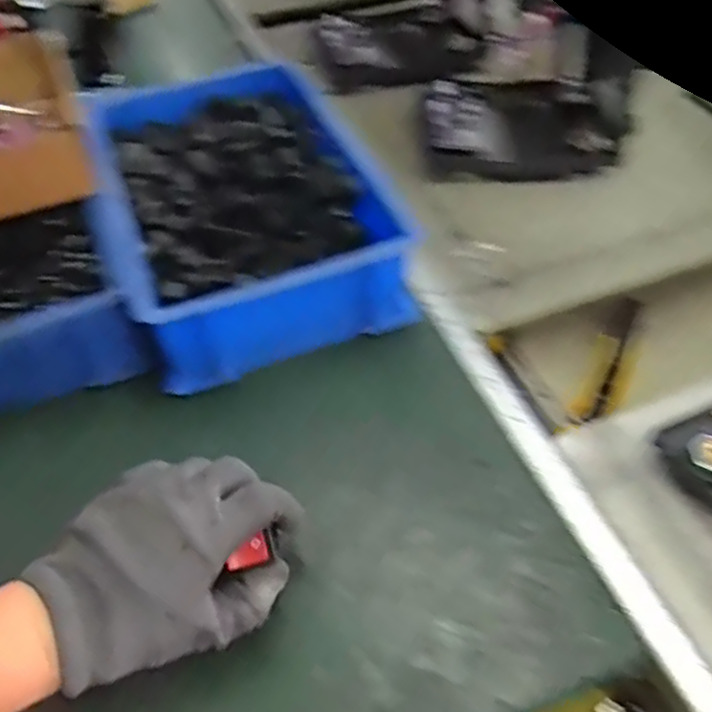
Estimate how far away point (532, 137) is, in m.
0.66
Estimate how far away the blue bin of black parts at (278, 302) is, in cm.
55.6
